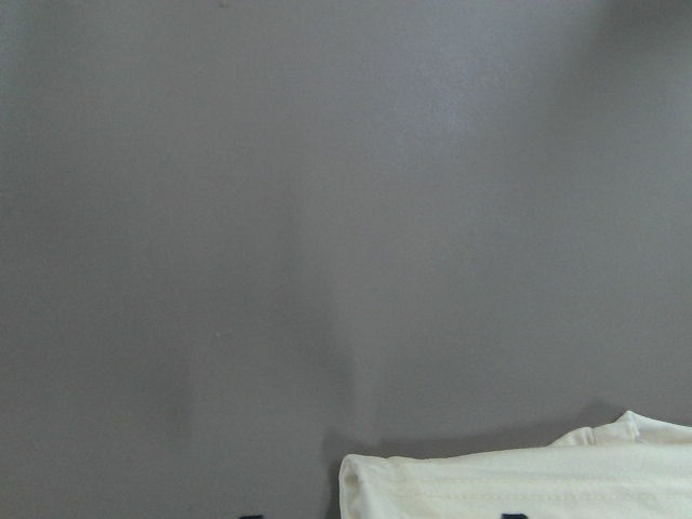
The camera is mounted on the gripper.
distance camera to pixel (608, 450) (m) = 0.228
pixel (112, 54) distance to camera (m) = 0.220
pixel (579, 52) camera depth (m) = 0.277
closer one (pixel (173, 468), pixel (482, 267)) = pixel (173, 468)
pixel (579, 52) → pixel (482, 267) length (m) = 0.140
